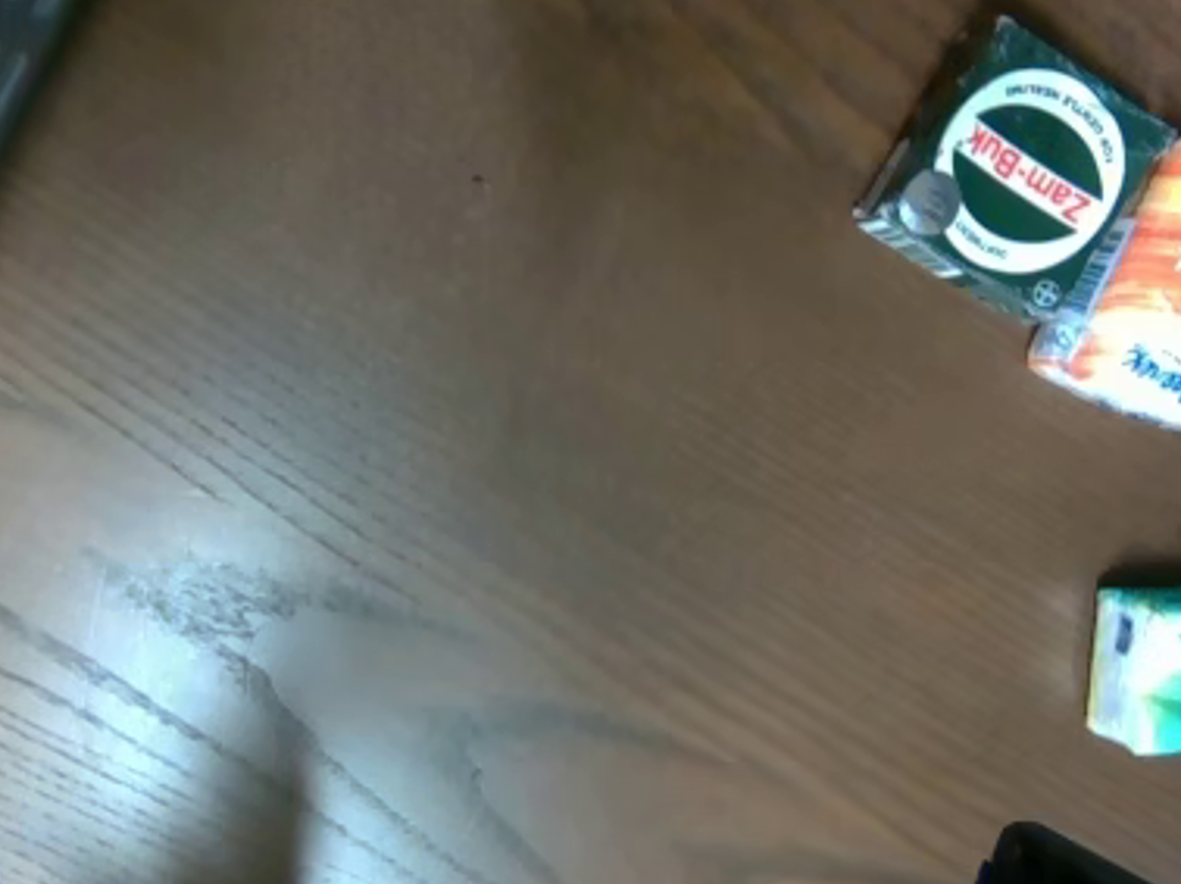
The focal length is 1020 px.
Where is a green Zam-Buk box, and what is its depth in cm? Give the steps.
Location: (1016, 170)
Endpoints: (920, 113), (1120, 241)
Span in the image = √((1120 − 920)² + (241 − 113)²) = 237 px
Real span ≈ 6.9 cm
Depth = focal length × real span / span in the image = 1020 × 6.9 / 237 = 29.7 cm
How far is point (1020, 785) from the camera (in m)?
0.358
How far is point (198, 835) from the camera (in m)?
0.352
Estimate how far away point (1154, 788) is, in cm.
36.0
